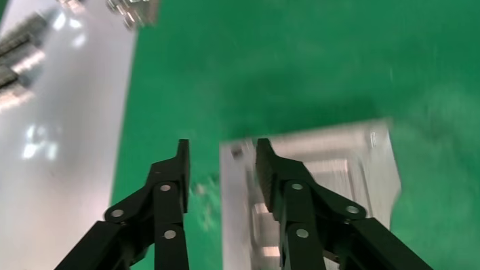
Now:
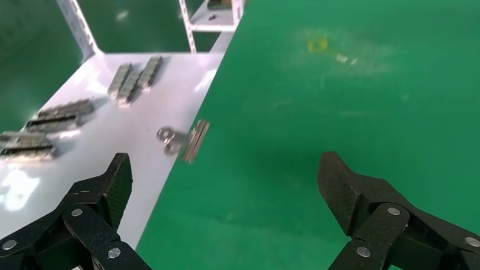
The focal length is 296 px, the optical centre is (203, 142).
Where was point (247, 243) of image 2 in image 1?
[238, 85]
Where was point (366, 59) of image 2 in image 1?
out of view
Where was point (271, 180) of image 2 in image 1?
[250, 11]
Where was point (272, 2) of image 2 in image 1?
out of view
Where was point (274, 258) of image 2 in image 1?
[270, 90]
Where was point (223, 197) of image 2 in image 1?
[200, 48]
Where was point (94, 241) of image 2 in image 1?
on the gripper
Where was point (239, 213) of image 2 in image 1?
[222, 59]
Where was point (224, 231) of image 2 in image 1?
[210, 83]
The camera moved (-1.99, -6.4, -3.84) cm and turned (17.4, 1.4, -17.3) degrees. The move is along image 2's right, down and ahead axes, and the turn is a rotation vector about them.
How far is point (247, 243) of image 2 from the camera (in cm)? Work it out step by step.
Match in image 1: (238, 85)
Lens distortion: small
Without the rotation = (238, 85) rotated by (-17.4, -1.4, 17.3) degrees = (232, 186)
Shift in y = 186 - 243 = -57 px
Pixels from centre = 186 - 142 = 44 px
Depth = (focal length * move down - pixels from centre * move ahead) / shift = (296 * (-6.4) - 44 * (-3.84)) / (-57) = (-1894.4 - (-168.96)) / (-57) = -1725.44 / (-57) = 30.3 cm
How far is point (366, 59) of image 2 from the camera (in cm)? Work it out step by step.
Match in image 1: out of view, so can't triangulate
Estimated depth ~ 46.6 cm
